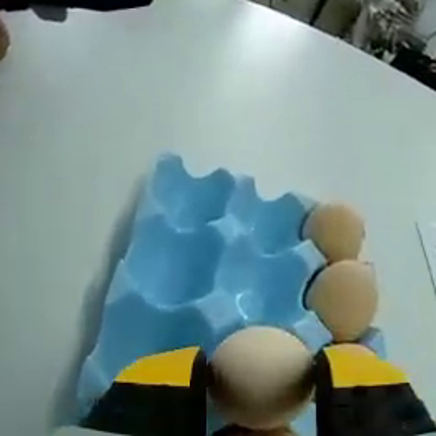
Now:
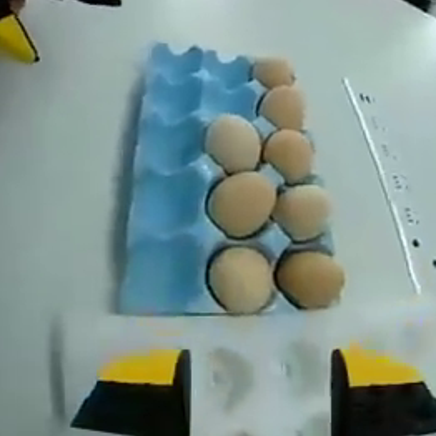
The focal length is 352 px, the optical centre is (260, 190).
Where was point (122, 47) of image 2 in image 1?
[131, 143]
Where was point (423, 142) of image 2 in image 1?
out of view
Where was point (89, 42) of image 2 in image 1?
[87, 128]
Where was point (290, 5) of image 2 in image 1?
[356, 111]
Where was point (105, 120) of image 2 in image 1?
[78, 259]
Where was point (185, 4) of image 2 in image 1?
[229, 94]
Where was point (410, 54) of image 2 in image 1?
out of view
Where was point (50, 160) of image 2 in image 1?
out of view
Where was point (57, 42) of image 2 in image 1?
[46, 119]
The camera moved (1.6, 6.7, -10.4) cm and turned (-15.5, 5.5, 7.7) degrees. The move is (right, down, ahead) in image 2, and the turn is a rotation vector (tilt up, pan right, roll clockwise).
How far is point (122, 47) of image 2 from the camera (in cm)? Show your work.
Same point in image 1: (131, 143)
Lens distortion: too large to triangulate
Depth by eye ≈ 33.2 cm
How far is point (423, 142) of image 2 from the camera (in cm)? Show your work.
Same point in image 1: out of view, so can't triangulate
Depth by eye ≈ 49.1 cm
